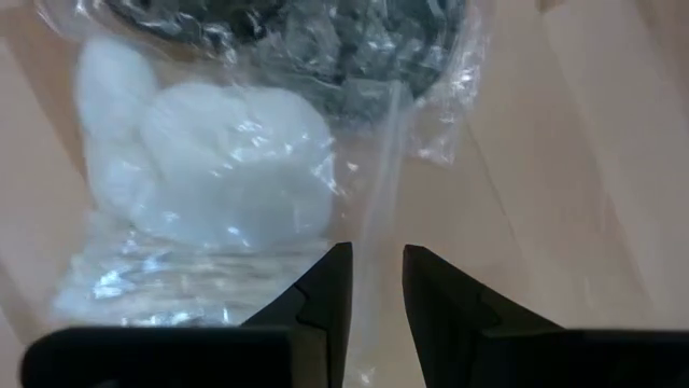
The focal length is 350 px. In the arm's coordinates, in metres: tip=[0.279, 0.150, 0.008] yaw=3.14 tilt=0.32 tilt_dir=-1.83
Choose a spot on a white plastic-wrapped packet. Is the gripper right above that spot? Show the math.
White plastic-wrapped packet: at (215, 177)
Where the gripper would land: (368, 241)
Error right in the image ≈ -0.047 m
Error up in the image ≈ 0.025 m
Image right, in the arm's axes = (cos(yaw), sin(yaw)) = (cos(3.14), sin(3.14)) = (-1.000, 0.002)
Image up, in the arm's axes = (-sin(yaw), cos(yaw)) = (-0.002, -1.000)
Move = error right × image right + error up × image up = -0.047 × (-1.000, 0.002) + 0.025 × (-0.002, -1.000) = (0.047, -0.025) m
Target = tip + move = (0.279, 0.150) + (0.047, -0.025) = (0.326, 0.125) m
Length of the move = √(0.047² + (-0.025)²) = 0.053 m
Lined up (within 0.02 m)? 0.053 ≥ 0.02, so no
